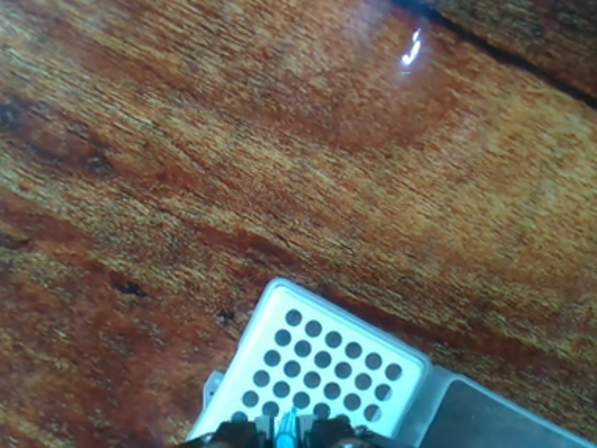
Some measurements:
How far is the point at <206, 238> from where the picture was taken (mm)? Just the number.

387

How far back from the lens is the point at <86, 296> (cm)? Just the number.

38.5

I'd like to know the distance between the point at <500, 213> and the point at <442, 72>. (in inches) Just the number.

3.3

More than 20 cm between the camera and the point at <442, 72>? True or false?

True

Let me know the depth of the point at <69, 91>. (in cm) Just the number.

39.3

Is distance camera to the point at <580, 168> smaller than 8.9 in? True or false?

False

